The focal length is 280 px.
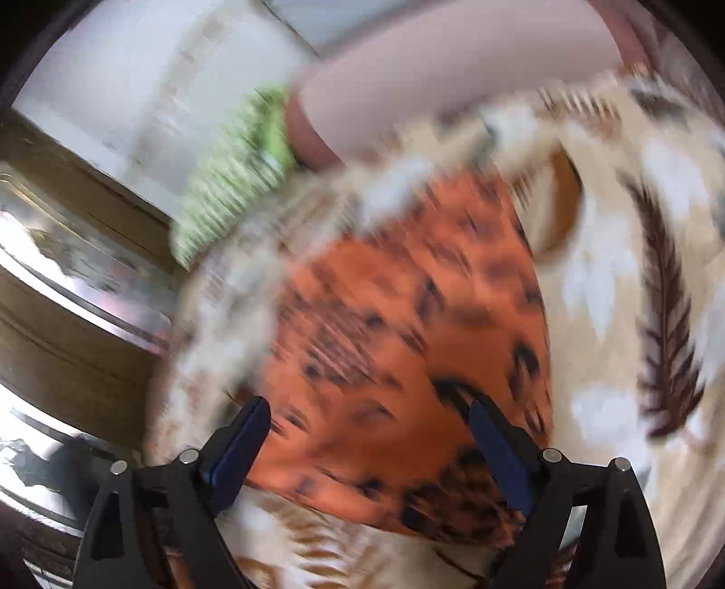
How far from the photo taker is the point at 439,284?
0.184 m

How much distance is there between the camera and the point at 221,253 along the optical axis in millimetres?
599

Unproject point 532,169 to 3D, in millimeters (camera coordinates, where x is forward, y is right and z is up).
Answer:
(221, 170, 154)

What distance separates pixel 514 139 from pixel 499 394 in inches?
11.62

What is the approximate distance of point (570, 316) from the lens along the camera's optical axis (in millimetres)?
161

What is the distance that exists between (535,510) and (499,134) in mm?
372

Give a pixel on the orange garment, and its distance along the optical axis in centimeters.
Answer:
(399, 340), 18.5 centimeters

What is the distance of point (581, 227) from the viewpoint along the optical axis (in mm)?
175

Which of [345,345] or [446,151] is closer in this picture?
[345,345]

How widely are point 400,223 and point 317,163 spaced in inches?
15.51

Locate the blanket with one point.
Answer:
[635, 271]

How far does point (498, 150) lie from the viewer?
0.838 ft

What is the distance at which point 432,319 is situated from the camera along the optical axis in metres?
0.176

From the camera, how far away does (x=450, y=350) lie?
0.523ft

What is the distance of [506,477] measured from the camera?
0.073m

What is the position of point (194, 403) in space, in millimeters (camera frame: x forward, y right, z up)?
(412, -310, -151)

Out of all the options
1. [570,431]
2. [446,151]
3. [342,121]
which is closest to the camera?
[570,431]

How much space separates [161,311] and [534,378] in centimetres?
125.4

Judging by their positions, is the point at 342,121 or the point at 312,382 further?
the point at 342,121
